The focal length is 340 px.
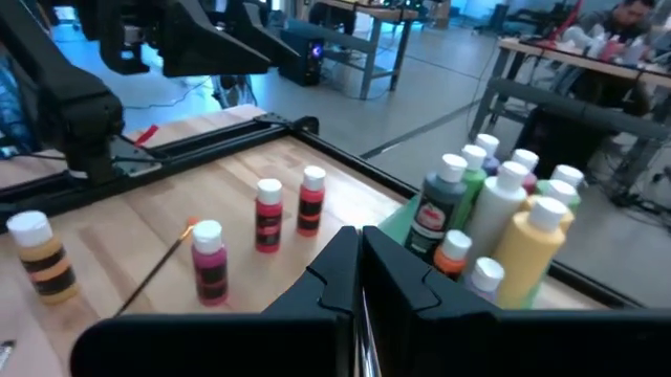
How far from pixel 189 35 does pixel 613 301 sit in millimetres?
580

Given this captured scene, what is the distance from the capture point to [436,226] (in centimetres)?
39.9

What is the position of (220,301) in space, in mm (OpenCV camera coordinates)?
(-124, 128, 372)

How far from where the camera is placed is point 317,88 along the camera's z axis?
11.546 feet

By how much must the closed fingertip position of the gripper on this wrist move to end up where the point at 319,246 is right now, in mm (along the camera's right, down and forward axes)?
(-30, 67, 362)

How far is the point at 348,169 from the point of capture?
655 millimetres

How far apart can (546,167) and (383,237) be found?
292.3cm

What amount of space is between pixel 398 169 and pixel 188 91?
195.5cm

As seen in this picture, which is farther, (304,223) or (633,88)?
(633,88)

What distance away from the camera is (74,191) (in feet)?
1.514

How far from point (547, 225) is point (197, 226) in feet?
1.111

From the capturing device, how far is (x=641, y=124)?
7.244 ft

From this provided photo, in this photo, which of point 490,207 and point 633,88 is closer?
point 490,207

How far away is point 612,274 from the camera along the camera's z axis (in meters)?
1.790

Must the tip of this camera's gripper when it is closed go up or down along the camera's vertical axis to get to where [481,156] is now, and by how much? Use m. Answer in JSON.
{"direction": "up", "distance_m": 0.052}

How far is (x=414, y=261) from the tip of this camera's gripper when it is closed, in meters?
0.031

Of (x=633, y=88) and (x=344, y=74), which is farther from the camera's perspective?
(x=344, y=74)

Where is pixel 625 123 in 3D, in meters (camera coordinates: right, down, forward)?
(1.950, -0.413, 2.244)

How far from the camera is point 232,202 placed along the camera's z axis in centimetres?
52.3

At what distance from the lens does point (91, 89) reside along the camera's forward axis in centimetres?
42.7

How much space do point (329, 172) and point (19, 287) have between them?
449 millimetres

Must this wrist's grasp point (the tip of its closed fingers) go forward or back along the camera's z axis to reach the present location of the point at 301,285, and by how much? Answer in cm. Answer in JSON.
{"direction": "back", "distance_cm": 4.2}

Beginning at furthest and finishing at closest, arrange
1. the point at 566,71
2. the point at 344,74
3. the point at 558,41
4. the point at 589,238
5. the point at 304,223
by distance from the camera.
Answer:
the point at 344,74
the point at 566,71
the point at 558,41
the point at 589,238
the point at 304,223

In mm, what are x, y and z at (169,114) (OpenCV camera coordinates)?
(-1233, -528, 2542)

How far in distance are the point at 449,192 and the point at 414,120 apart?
2903 millimetres

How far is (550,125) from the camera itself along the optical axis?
2.433 meters

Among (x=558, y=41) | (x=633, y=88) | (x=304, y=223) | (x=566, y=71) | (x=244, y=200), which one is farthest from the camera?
(x=566, y=71)
